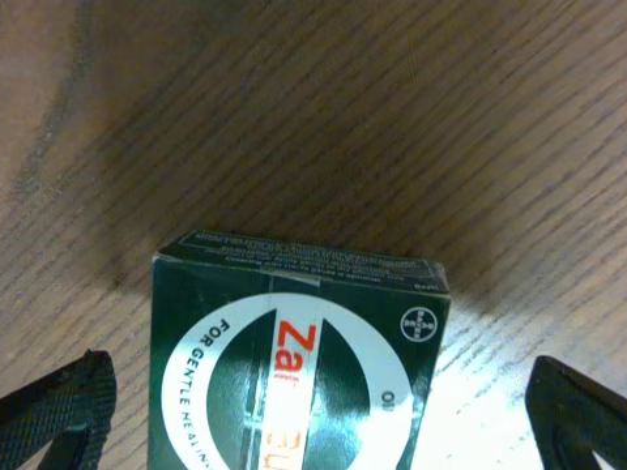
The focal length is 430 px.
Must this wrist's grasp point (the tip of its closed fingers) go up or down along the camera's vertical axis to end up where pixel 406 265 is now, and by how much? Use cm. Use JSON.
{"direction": "up", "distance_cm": 2.7}

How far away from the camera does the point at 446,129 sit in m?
0.10

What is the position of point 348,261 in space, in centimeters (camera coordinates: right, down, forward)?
(0.8, 0.6, 9.9)

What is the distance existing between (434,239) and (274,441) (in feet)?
0.20

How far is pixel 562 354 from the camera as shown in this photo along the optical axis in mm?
112

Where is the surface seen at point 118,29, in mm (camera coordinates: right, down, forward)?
(-47, -50, 102)

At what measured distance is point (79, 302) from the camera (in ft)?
0.39

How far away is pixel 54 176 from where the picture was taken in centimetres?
11.2

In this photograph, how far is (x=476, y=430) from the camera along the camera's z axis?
0.12 meters

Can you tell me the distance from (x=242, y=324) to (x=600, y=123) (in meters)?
0.10

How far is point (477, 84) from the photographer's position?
9.9 cm

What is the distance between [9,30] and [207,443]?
110 mm

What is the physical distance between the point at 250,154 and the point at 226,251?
0.086ft

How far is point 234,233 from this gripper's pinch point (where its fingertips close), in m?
0.04

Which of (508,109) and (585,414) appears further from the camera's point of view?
(508,109)

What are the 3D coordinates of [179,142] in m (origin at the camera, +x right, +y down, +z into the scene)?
(-0.034, -0.023, 0.107)

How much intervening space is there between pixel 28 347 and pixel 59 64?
0.08m

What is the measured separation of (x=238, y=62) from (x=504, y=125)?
0.07 metres

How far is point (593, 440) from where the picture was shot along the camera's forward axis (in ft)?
0.23

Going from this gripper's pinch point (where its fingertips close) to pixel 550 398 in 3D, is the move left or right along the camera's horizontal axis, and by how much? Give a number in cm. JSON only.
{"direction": "right", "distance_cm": 4.7}

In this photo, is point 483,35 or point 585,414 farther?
point 483,35

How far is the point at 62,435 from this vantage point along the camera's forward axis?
0.277 ft

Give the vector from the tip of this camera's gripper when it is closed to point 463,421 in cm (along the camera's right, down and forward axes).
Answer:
(4.1, 1.8, 2.3)

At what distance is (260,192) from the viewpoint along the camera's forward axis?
10.9 centimetres
